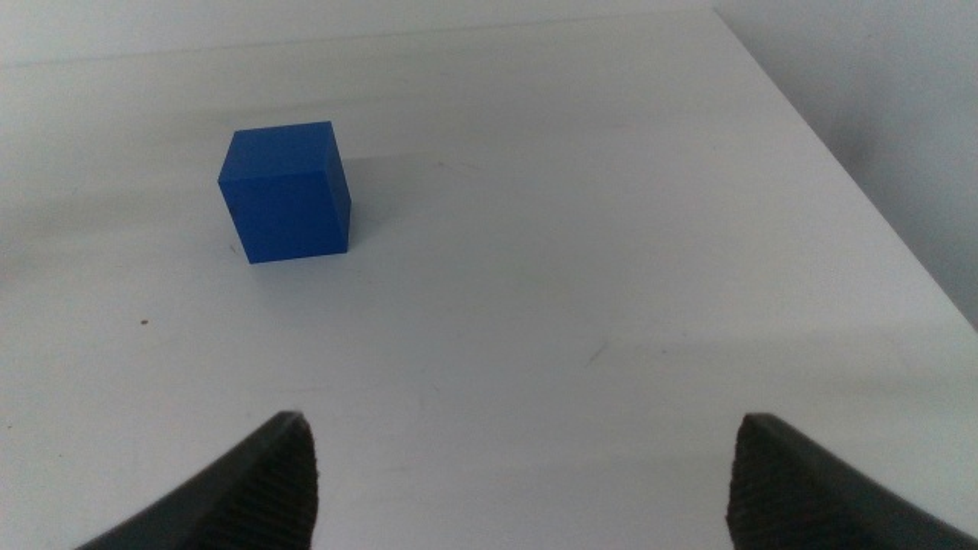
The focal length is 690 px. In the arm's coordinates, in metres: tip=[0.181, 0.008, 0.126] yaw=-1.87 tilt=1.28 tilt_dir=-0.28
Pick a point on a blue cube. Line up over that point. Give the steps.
Blue cube: pixel (286, 193)
Where the gripper would land: below the image
Gap right in the image ≈ -0.114 m
Gap up in the image ≈ 0.221 m
Image right, in the arm's axes = (cos(yaw), sin(yaw)) = (cos(-1.87), sin(-1.87)) = (-0.295, -0.956)
Image up, in the arm's axes = (-sin(yaw), cos(yaw)) = (0.956, -0.295)
Move = gap right × image right + gap up × image up = -0.114 × (-0.295, -0.956) + 0.221 × (0.956, -0.295) = (0.245, 0.044) m
New position = tip + move = (0.181, 0.008) + (0.245, 0.044) = (0.426, 0.052) m
Distance to move = √(0.245² + 0.044²) = 0.249 m
Lined up already (within 0.02 m)? 0.249 ≥ 0.02, so no
